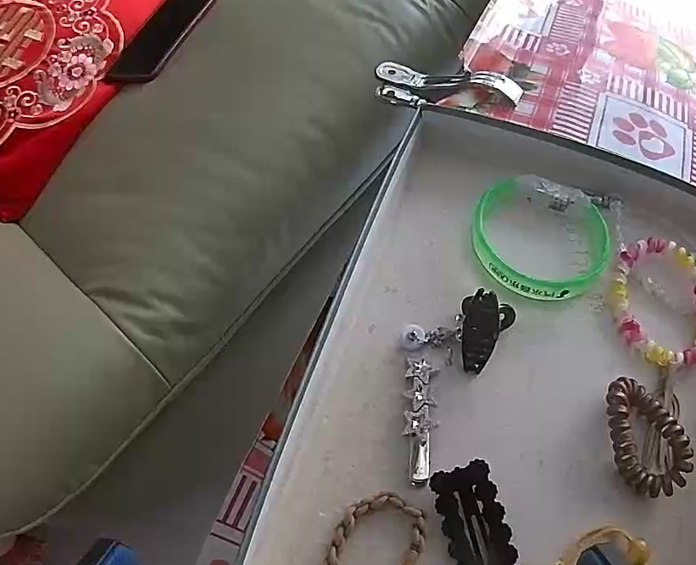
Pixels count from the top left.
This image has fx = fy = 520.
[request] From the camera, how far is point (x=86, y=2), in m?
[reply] 0.548 metres
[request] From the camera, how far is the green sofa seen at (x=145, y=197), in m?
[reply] 0.466 metres
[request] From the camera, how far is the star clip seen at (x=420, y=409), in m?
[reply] 0.236 metres
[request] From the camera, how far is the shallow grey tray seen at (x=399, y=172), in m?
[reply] 0.285 metres
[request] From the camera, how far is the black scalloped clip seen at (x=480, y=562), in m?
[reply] 0.196 metres
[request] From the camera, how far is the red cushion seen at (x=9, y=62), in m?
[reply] 0.498 metres
